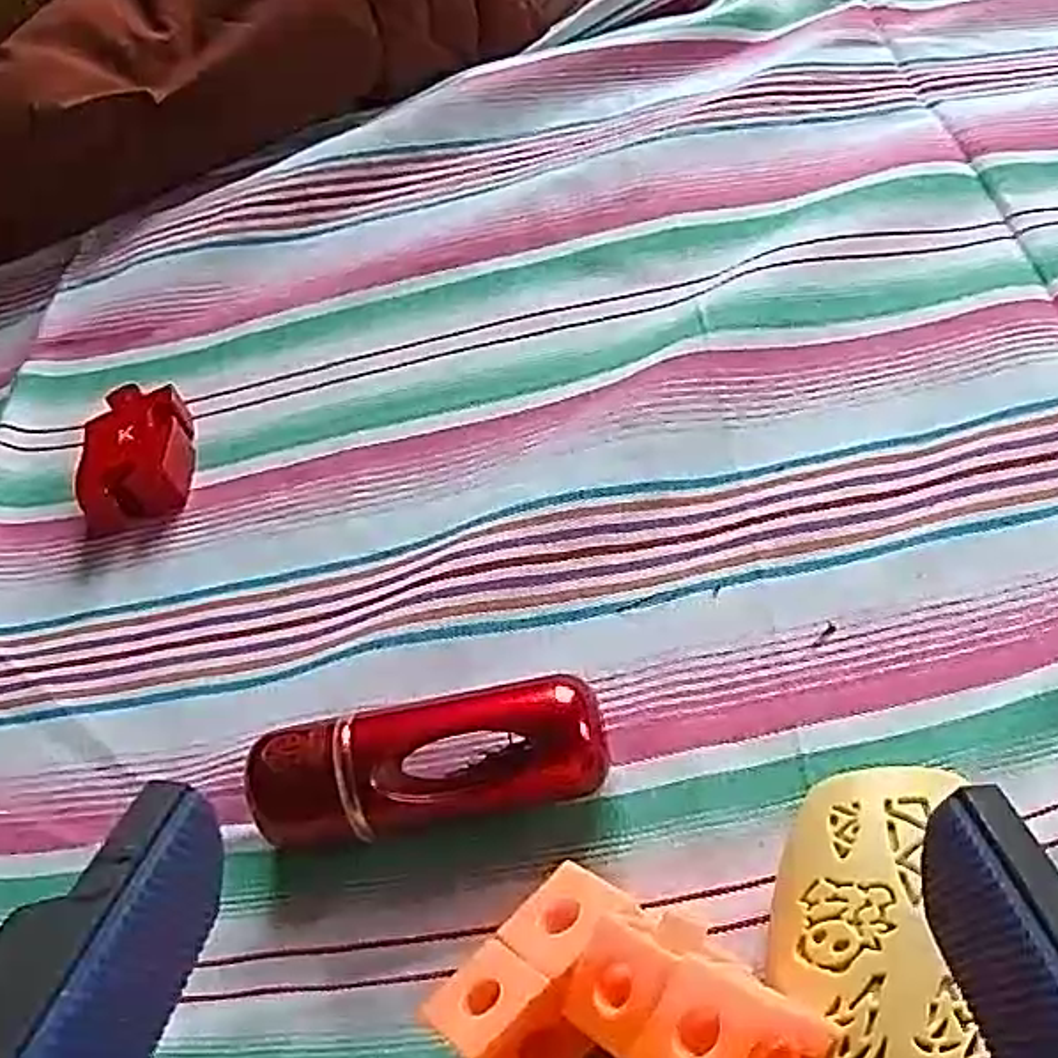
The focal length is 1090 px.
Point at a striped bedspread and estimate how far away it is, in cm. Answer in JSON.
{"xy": [827, 358], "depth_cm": 28.0}
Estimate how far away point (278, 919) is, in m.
0.20
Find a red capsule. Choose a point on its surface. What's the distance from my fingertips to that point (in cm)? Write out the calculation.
Where the fingertips would meet: pixel (580, 796), depth: about 12.9 cm
Red capsule: pixel (375, 774), depth: about 20.1 cm
Forward = object depth - fingertip depth = 20.1 - 12.9 = 7.2 cm
Right of the fingertips: about -3.8 cm
Down from the fingertips: about 1.6 cm
Distance = sqrt(forward^2 + right^2 + down^2) = sqrt(7.2^2 + (-3.8)^2 + 1.6^2) = 8.3 cm
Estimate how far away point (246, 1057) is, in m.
0.18
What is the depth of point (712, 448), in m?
0.27
